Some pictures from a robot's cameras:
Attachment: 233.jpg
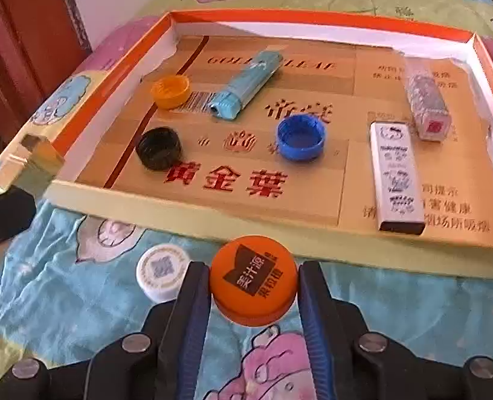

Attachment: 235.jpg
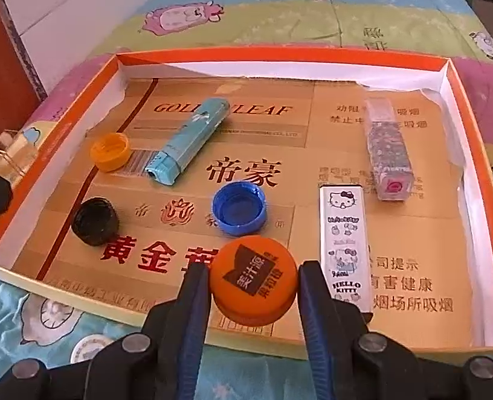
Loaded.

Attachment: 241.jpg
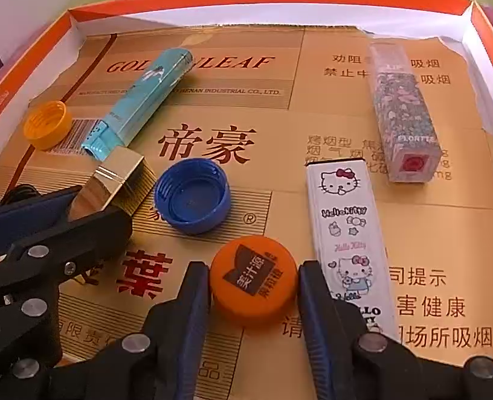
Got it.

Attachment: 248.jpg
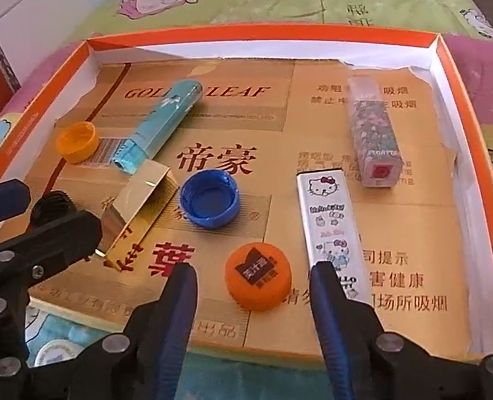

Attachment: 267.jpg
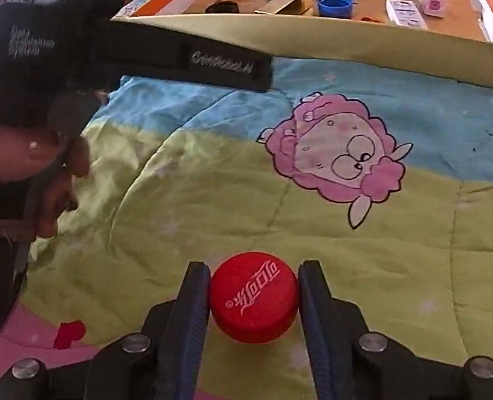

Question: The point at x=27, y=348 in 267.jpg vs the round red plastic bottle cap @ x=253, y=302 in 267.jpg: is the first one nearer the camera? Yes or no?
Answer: No.

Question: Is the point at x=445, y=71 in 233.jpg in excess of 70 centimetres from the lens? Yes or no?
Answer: No.

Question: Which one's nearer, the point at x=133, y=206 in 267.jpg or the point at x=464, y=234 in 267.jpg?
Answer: The point at x=464, y=234 in 267.jpg.

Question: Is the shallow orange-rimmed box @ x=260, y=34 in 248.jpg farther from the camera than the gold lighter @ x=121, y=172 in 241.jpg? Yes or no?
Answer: Yes.

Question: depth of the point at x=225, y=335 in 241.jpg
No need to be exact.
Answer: 13 centimetres.

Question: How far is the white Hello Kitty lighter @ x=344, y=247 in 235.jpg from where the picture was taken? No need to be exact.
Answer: 18 centimetres.

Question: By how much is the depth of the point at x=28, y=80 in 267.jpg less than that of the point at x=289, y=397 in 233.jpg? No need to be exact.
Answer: 5 centimetres.

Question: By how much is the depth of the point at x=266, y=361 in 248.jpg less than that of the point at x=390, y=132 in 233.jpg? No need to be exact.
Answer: 8 centimetres.

